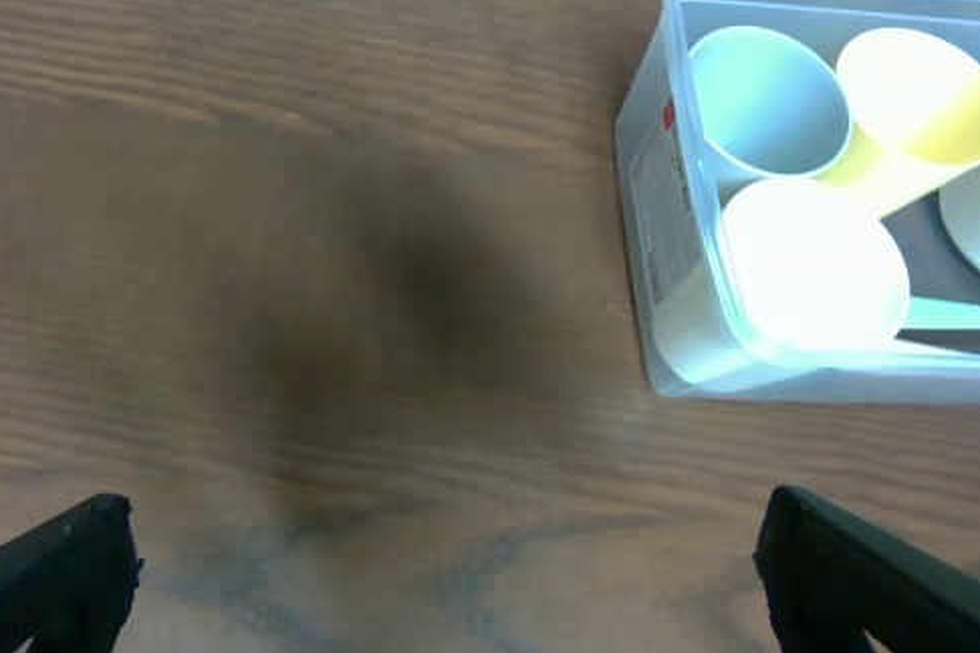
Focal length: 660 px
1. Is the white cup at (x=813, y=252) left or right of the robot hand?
right
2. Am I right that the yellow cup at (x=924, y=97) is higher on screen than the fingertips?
yes
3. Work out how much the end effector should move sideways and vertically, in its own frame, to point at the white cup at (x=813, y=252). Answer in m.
right: 0.143 meters / down: 0.022 meters
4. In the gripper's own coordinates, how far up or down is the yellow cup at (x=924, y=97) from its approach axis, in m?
up: 0.021 meters
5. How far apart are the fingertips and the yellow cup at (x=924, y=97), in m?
0.331 meters
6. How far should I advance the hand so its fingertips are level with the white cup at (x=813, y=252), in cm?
15.6 centimeters
